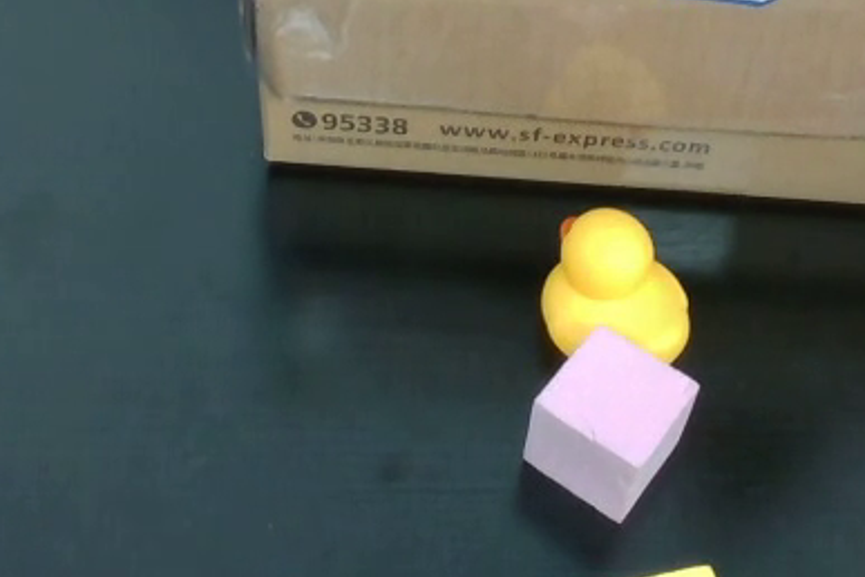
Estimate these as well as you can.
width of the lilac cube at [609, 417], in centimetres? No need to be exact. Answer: The physical width of the lilac cube at [609, 417] comes out to 4 cm.
